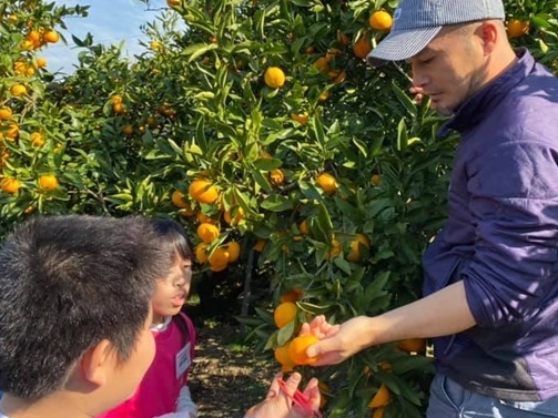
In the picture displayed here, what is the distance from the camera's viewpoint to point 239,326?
13.2 ft

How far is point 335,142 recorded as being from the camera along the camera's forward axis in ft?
6.24

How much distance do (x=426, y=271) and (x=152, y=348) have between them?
0.61 meters

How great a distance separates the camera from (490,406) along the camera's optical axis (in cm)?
120

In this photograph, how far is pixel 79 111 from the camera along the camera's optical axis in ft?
10.5

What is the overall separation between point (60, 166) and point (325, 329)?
1899 millimetres

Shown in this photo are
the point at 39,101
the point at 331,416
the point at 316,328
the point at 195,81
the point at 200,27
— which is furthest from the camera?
the point at 39,101

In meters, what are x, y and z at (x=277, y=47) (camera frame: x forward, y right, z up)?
(2.21, 0.00, 0.58)

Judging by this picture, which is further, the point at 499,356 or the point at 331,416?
the point at 331,416

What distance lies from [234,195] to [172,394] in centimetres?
61

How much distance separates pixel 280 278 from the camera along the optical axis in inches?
72.1

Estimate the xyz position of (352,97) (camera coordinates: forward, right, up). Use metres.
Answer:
(2.41, 0.29, 0.44)

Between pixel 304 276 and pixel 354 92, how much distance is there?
1.05m

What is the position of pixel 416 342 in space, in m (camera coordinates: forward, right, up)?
(1.54, 0.34, -0.33)

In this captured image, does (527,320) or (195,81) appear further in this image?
(195,81)

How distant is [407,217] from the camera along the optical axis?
67.2 inches

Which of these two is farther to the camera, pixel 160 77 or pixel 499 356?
pixel 160 77

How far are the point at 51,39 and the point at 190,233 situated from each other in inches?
76.1

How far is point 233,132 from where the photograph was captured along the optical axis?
6.39 feet

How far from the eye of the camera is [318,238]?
1.63 m

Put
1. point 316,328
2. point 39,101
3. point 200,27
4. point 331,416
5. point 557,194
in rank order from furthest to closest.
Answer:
point 39,101, point 200,27, point 331,416, point 316,328, point 557,194

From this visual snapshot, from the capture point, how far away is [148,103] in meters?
3.35

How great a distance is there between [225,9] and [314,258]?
108cm
